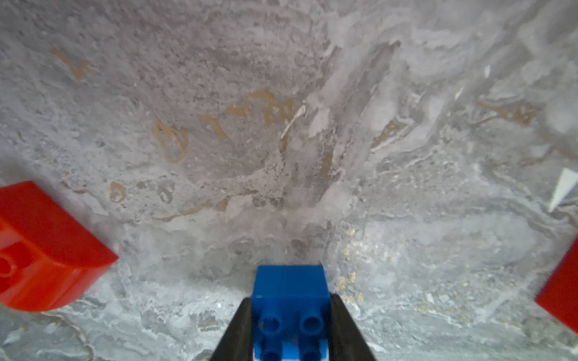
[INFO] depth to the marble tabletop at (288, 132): 87 millimetres
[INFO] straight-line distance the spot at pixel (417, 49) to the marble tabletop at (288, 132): 55 millimetres
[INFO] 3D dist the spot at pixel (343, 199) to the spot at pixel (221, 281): 67 millimetres
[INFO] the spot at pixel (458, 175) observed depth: 91 millimetres
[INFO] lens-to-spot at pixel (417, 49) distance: 79 millimetres
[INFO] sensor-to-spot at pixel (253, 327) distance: 86 millimetres
